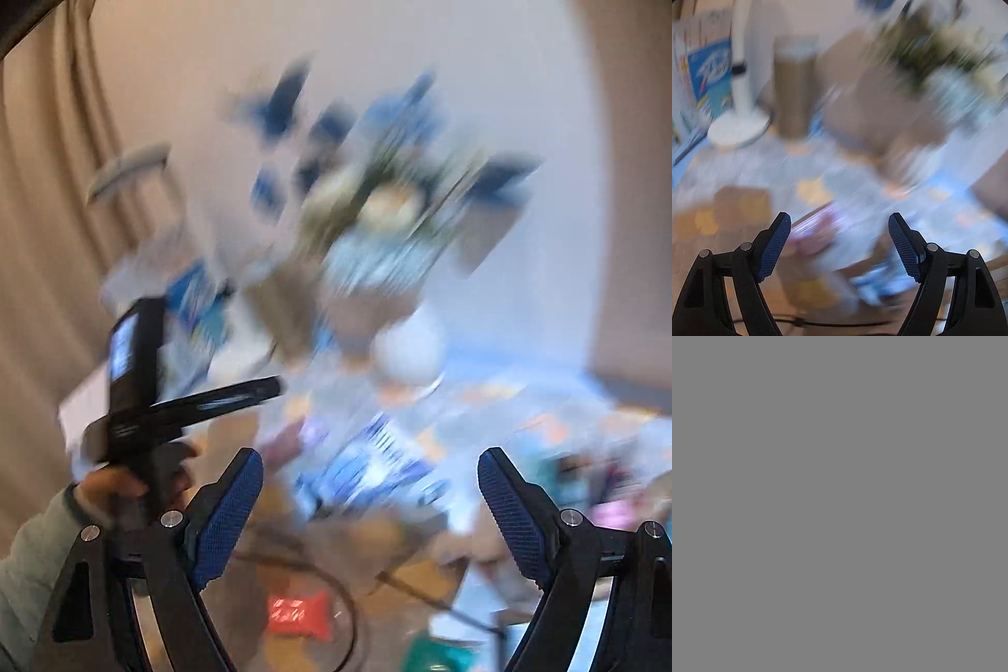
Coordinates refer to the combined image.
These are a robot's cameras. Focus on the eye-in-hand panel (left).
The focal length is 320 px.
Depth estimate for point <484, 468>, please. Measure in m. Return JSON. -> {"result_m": 0.099}
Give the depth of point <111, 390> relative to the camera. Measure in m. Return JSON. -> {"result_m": 0.200}
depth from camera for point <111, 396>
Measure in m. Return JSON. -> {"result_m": 0.196}
